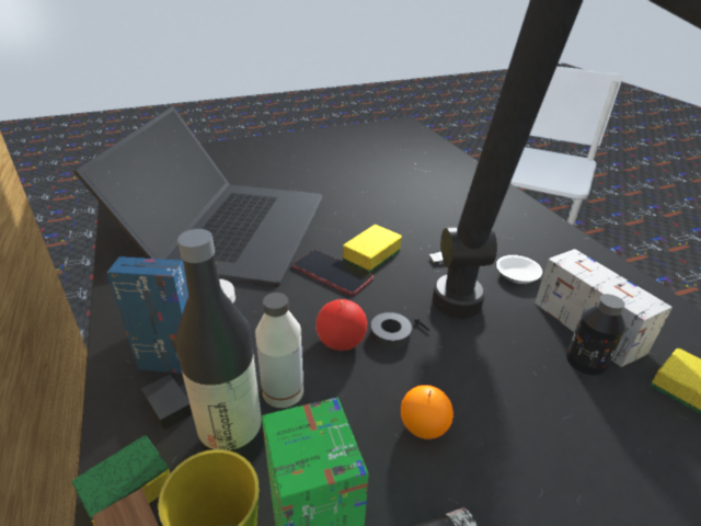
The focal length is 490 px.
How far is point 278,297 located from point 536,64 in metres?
0.38

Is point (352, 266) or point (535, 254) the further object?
point (535, 254)

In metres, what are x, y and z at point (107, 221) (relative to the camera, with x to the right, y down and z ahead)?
(-0.525, -0.089, 1.027)

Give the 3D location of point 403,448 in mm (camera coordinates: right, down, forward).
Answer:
(64, 228, 604)

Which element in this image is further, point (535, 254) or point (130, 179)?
point (535, 254)

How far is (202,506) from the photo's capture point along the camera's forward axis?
0.49 metres

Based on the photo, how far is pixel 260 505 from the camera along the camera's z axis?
0.54 meters

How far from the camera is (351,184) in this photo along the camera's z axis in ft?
3.93

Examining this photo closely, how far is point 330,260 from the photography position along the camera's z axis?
916 millimetres

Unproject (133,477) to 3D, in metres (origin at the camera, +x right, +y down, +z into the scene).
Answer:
(-0.235, 0.232, 0.515)

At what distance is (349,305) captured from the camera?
0.72 m

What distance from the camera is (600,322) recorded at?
672mm

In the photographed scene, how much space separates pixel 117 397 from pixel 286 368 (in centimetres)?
24.7

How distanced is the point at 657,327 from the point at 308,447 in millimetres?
577

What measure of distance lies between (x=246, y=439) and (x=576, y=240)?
77.3 cm

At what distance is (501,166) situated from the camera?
0.62 meters

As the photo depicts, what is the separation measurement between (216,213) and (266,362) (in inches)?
20.93

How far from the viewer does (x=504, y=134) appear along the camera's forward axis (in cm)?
58.8

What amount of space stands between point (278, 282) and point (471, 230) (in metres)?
0.34

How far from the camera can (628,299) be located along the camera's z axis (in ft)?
2.33
